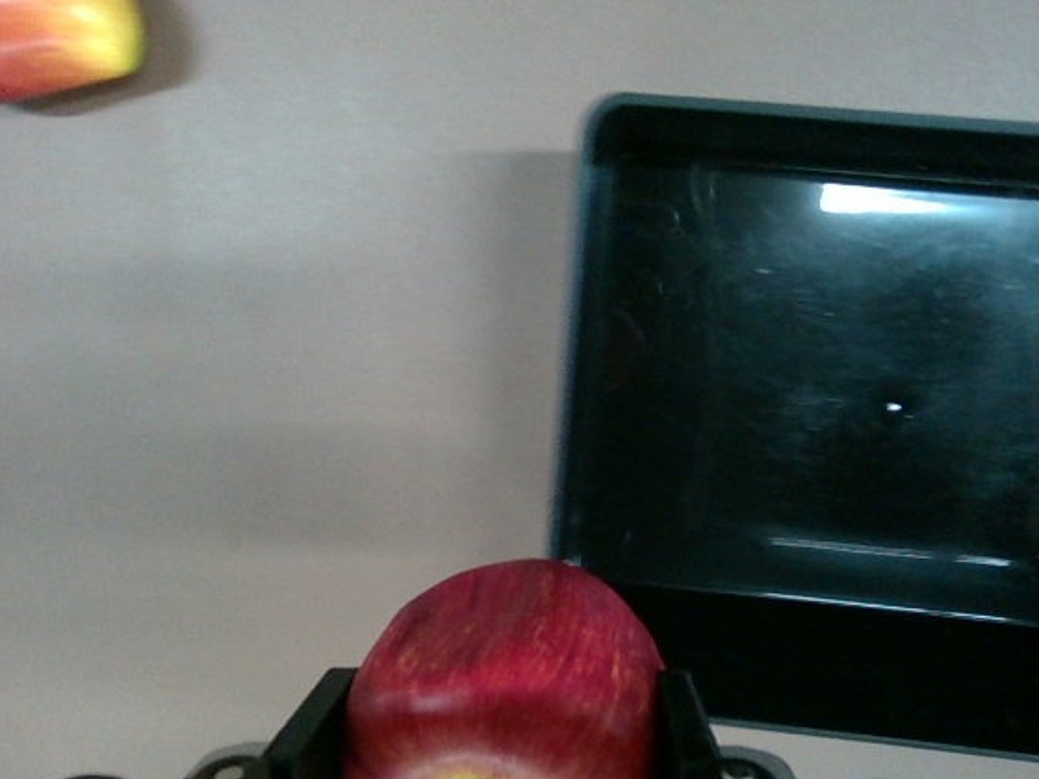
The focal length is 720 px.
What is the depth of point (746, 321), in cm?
34.9
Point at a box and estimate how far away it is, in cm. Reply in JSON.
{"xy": [848, 468], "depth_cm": 36.7}
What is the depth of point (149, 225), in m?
0.364
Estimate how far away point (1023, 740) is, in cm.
30.9
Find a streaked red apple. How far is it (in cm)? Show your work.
Position in the image: (501, 703)
Edges: (347, 725), (652, 725)
Apparent span = 652 - 347 = 305 px
Physical span: about 5.7 cm
Distance = focal length * physical span / apparent span = 720 * 5.7 / 305 = 13.5 cm
